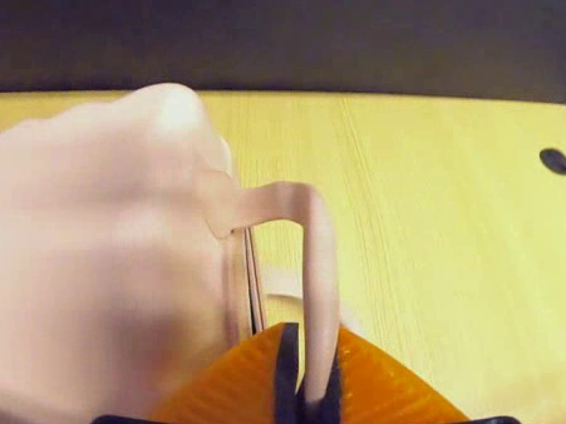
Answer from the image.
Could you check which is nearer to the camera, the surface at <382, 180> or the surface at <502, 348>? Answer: the surface at <502, 348>
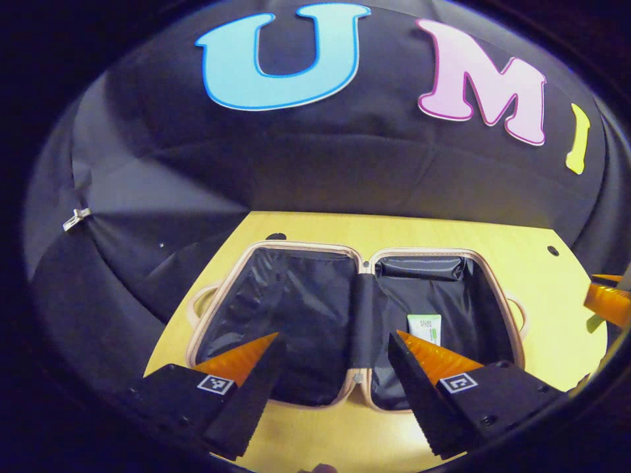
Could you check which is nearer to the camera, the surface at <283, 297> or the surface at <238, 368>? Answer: the surface at <238, 368>
